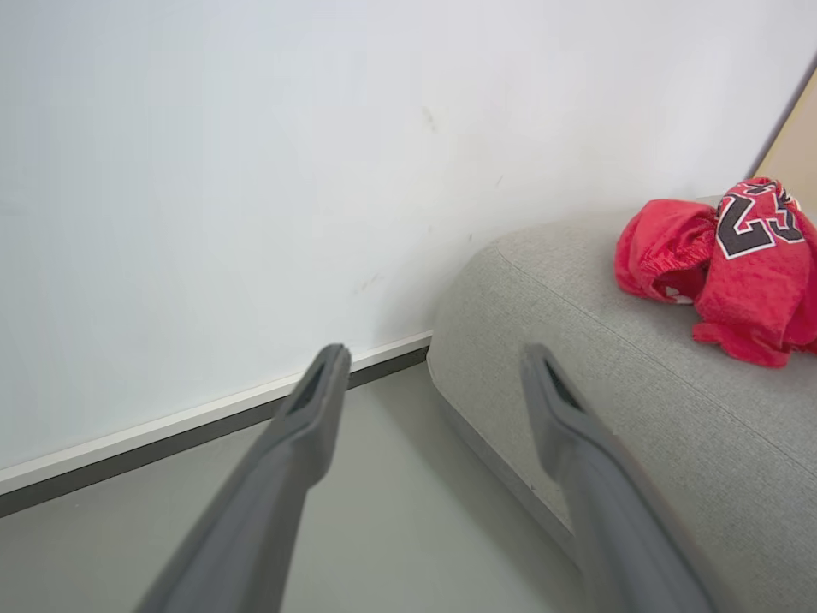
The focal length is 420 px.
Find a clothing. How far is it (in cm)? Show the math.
Position in the image: (737, 270)
Endpoints: (703, 342), (797, 205)
Apparent span = √((797 − 703)² + (342 − 205)²) = 166 px
Actual span ≈ 15.2 cm
Distance from the camera = focal length × actual span ÷ apparent span = 420 × 15.2 ÷ 166 = 38.5 cm
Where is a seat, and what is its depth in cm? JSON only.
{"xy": [729, 459], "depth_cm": 33.5}
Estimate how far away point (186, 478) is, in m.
0.514
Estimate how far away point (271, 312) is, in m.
0.526
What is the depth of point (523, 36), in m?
0.532
